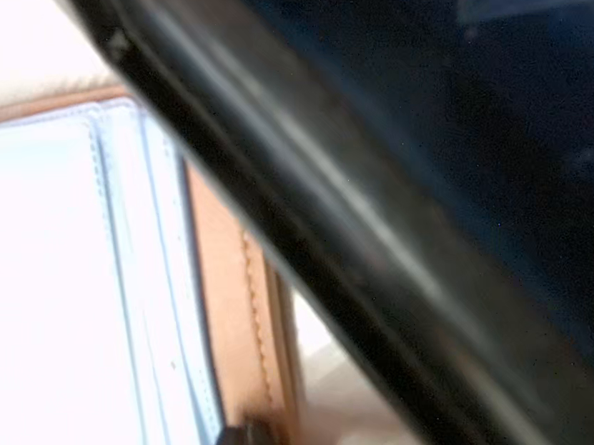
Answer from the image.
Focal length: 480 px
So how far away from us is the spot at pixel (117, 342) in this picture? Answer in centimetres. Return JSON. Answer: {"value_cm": 11.0}
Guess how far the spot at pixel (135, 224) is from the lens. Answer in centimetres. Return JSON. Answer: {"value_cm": 9.8}
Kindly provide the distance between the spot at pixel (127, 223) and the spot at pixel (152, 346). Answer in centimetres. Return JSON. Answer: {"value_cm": 2.6}
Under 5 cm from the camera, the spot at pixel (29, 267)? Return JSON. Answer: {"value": false}
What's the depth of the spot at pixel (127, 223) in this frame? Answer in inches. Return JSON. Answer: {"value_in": 3.9}
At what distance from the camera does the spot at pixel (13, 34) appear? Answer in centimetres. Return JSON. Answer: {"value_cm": 10.6}
